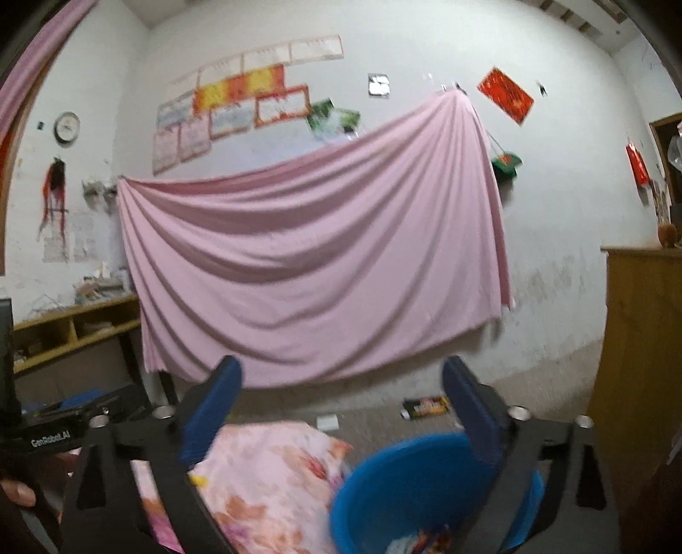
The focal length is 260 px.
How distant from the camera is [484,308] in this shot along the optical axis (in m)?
1.00

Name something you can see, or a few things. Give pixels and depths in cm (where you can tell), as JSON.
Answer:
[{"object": "pink sheet", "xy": [306, 277], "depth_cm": 106.8}, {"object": "bucket", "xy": [397, 489], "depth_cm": 32.0}, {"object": "shelf desk", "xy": [71, 328]}, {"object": "wooden cabinet", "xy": [639, 362]}]

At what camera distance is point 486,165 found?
945mm

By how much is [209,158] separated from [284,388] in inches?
46.87

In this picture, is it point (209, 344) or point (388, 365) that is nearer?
point (209, 344)

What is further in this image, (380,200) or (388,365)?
(388,365)

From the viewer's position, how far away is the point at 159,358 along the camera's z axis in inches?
42.27

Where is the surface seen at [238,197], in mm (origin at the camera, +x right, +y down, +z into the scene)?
(-426, -373, 1029)

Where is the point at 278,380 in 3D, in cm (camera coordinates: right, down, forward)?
(-25.2, 41.5, 105.6)

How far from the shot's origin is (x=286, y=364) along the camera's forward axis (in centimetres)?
105.7

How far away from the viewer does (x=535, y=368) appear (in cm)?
110.5

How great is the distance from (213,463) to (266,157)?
3.803 ft

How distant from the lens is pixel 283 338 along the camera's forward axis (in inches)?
41.80

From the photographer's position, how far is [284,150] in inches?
41.81

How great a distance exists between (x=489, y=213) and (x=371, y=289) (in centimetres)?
61.5

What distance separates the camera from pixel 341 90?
3.342 feet

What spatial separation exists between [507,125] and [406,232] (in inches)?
34.88

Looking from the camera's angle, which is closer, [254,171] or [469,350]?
[254,171]
